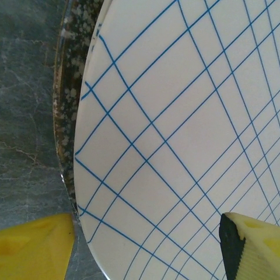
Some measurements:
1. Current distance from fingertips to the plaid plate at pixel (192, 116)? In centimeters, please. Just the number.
6.1
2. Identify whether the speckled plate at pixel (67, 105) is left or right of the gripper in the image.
left
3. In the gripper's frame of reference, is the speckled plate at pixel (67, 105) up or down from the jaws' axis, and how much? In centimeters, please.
4.7 up
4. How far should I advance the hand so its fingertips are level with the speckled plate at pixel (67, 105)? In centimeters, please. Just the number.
1.1
